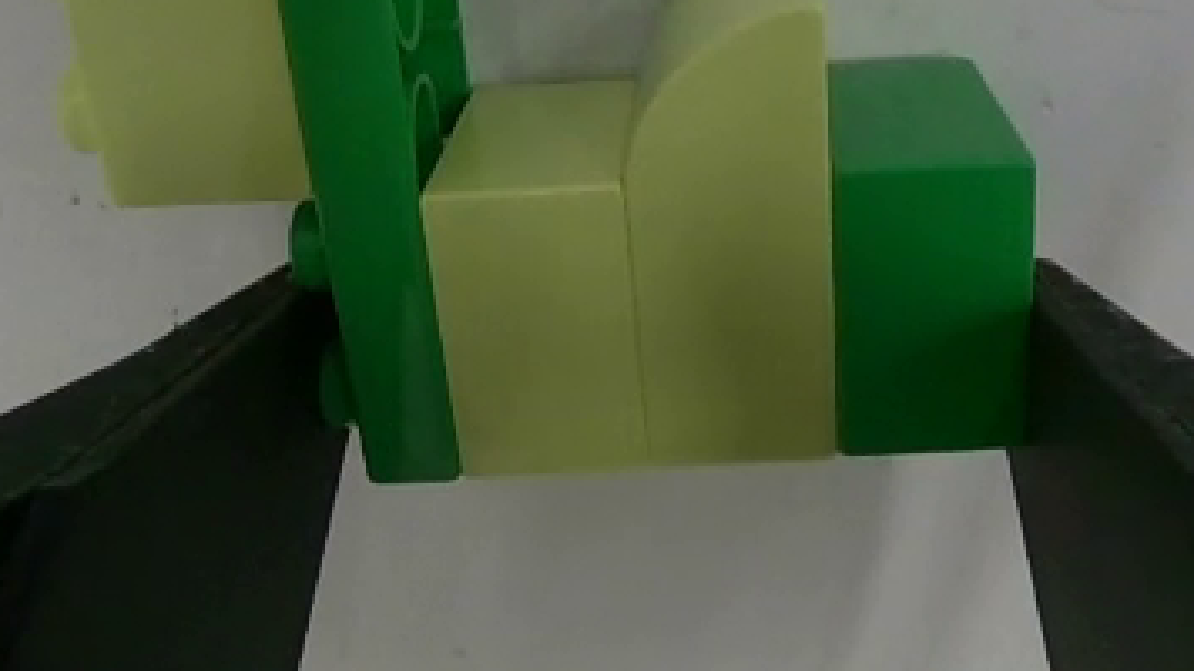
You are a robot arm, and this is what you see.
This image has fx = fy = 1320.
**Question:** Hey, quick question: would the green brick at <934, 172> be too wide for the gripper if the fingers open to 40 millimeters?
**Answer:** No.

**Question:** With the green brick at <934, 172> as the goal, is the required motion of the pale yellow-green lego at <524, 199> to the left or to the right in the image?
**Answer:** Right.

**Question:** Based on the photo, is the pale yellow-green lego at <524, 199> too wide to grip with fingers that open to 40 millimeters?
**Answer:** No.

